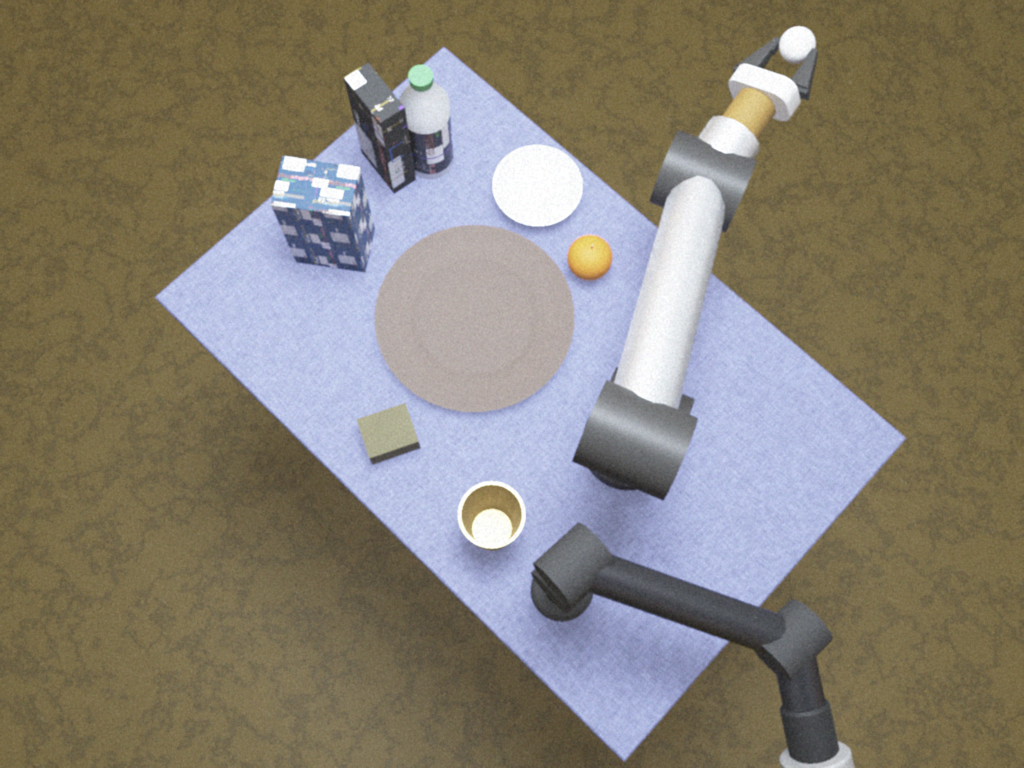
Q1. What distance separates the box at pixel (381, 127) from the camera (metres)?
A1. 1.30

Q2. Could you check which is nearer to the camera, the plate at pixel (474, 318) or the point at (857, 53)?
A2. plate at pixel (474, 318)

Q3. How far into the scene is the point at (399, 367), counting from the camera (metres)?
A3. 1.38

Q4. Which is the closer of the two, the point at (265, 642) or the bowl at pixel (537, 185)?
A4. bowl at pixel (537, 185)

Q5. Next, the distance between the bowl at pixel (537, 185) and the plate at pixel (474, 318). Measure in metres.
A5. 0.22

Q6. How much farther than the cup at pixel (491, 515) is the point at (360, 607) from the camera (metres)?
A6. 0.84

